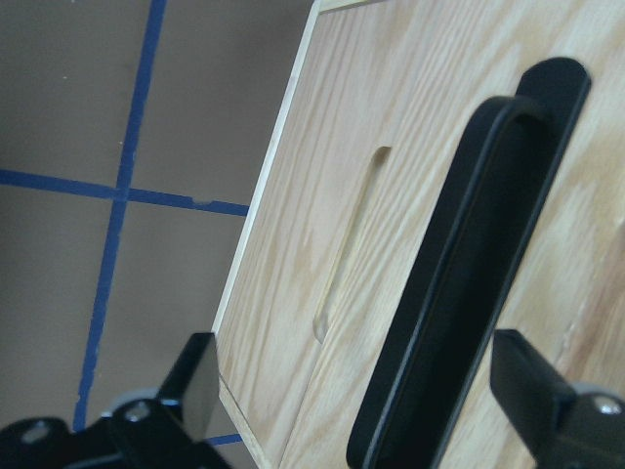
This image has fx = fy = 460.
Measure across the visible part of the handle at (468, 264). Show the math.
Real span ~ 4.0 cm
Edges: (421, 246), (511, 282)
Apparent span = sqrt((511 - 421)**2 + (282 - 246)**2) = 97 px
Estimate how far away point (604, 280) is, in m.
0.157
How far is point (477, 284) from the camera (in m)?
0.179
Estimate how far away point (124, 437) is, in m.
0.092
